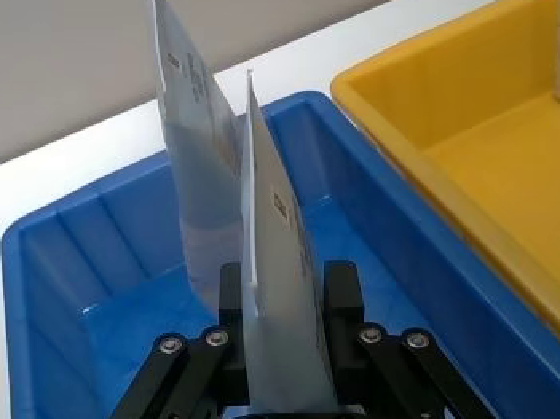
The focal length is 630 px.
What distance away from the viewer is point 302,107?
31.9 centimetres

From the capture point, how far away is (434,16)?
498mm

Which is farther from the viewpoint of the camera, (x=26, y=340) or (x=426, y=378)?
(x=26, y=340)

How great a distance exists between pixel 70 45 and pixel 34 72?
33mm

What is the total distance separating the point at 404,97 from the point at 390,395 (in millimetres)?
233

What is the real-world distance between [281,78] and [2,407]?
293 mm

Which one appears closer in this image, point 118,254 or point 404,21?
point 118,254

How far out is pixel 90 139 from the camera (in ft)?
1.536

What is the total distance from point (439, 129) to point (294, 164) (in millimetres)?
94

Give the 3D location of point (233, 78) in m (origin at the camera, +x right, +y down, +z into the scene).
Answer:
(-0.036, -0.102, 0.487)

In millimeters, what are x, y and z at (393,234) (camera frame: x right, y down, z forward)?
(50, 11, 279)

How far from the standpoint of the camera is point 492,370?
0.231 metres

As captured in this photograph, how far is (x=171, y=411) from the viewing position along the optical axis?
0.438 ft

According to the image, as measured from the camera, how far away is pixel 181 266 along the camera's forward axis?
345 millimetres

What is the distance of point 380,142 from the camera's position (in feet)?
0.929

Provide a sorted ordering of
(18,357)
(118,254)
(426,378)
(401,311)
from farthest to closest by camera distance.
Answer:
(118,254), (401,311), (18,357), (426,378)

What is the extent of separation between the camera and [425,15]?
503mm
